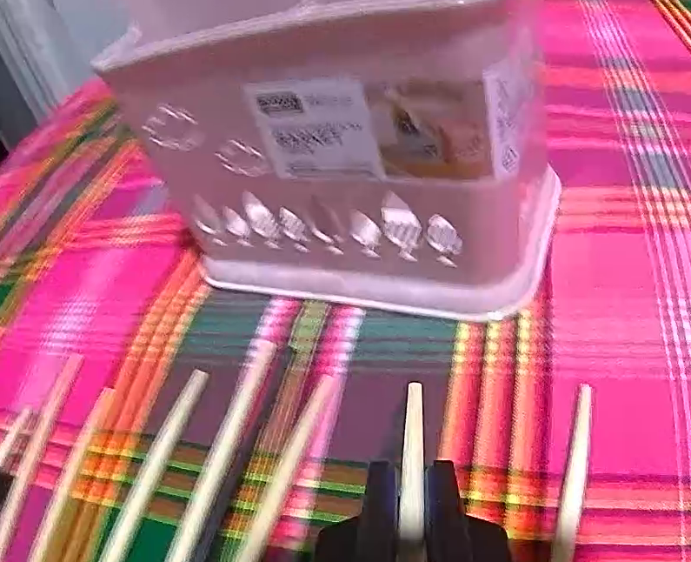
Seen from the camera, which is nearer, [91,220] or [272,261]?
[272,261]

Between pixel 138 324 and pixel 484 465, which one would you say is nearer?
pixel 484 465

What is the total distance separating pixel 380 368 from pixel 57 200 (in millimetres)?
310

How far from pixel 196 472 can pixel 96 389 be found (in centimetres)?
7.2

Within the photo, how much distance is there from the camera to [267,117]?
0.154 meters

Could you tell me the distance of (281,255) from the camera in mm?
203

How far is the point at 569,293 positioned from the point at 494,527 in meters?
0.108

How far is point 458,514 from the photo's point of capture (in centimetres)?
9.2

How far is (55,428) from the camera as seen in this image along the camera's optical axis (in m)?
0.198

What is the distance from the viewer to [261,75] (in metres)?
0.142

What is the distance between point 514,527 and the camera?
0.124 metres

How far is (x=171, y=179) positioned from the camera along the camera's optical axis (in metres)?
0.196

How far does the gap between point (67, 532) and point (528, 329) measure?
0.589 feet

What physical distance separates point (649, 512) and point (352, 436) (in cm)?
9.0

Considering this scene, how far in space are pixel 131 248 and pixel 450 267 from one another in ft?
0.602

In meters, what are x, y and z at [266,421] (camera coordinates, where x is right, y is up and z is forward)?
(-0.027, -0.046, 0.171)

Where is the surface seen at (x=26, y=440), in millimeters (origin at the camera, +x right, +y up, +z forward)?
(-143, -65, 198)

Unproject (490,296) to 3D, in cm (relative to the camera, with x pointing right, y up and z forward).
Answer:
(4.8, -0.5, 17.2)

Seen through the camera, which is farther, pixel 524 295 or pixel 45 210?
pixel 45 210

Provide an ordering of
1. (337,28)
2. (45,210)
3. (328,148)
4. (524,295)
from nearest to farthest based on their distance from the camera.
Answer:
(337,28) → (328,148) → (524,295) → (45,210)

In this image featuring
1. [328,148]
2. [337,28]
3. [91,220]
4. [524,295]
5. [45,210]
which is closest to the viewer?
[337,28]

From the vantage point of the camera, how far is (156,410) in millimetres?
189

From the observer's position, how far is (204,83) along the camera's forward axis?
0.152 meters
